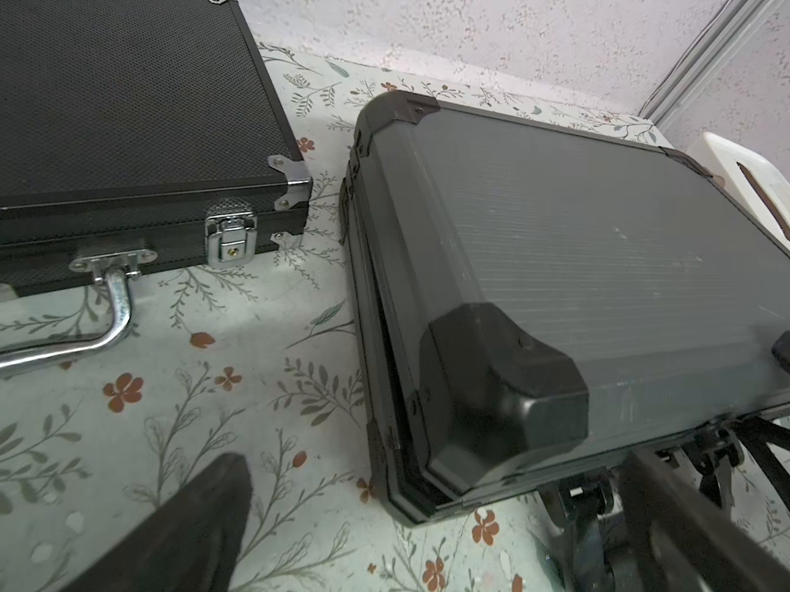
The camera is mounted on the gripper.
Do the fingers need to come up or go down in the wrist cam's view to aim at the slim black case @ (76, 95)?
up

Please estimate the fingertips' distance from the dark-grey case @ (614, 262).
5.5 inches

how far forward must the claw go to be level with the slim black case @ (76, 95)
6.2 inches

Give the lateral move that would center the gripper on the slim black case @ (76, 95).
7.6 inches to the left

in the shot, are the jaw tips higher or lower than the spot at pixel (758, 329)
lower

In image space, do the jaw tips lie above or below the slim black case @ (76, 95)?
below

